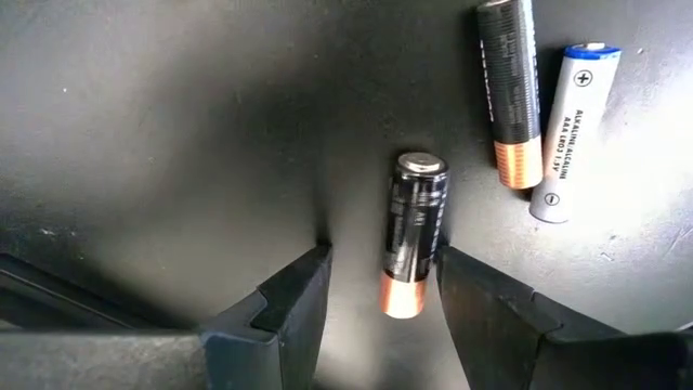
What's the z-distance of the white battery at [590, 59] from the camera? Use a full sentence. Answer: The distance between the camera and the white battery at [590, 59] comes out to 2.9 inches.
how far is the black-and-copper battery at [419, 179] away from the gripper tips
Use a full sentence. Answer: Measured at the fingertips, my distance to the black-and-copper battery at [419, 179] is 1.3 inches.
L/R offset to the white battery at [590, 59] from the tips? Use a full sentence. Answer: Measured left/right from the fingertips, the white battery at [590, 59] sits 1.6 inches right.
